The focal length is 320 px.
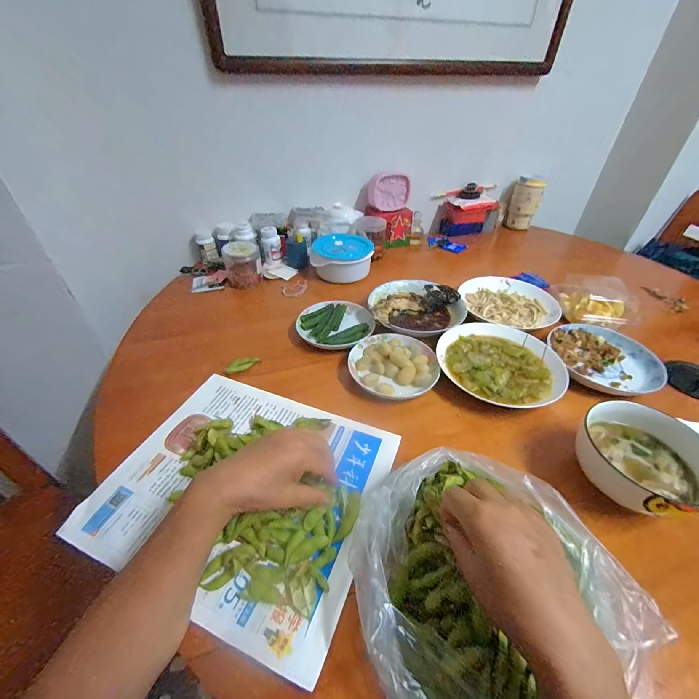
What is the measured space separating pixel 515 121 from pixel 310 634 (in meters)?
1.364

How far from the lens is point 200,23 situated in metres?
0.671

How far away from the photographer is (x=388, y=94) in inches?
36.99

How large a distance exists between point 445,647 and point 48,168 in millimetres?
948

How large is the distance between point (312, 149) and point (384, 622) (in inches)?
44.30

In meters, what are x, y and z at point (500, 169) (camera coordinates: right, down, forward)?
(0.530, -0.635, 1.133)

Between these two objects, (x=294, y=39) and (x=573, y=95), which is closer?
(x=294, y=39)

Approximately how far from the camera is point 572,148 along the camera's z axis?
3.689ft

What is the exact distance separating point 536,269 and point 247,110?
98.6 centimetres

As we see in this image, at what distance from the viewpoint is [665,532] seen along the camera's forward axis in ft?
1.228

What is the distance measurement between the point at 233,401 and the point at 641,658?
1.701ft

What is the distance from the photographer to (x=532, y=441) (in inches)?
18.38

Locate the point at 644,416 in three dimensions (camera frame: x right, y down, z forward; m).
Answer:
(0.364, 0.083, 0.397)

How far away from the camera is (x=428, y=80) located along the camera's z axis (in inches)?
36.54

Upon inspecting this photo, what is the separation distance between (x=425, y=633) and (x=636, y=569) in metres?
0.257

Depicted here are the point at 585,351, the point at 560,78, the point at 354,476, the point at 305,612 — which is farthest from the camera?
the point at 560,78

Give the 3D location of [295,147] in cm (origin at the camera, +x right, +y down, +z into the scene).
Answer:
(-16.3, -61.3, 97.5)

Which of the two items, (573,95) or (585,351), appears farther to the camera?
(573,95)

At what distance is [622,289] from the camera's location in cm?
71.7

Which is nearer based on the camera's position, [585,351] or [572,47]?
[585,351]

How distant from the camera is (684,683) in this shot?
28.2 cm

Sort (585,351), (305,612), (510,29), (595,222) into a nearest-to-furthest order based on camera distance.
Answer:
(305,612) → (585,351) → (510,29) → (595,222)

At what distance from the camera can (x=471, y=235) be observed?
1.139 meters
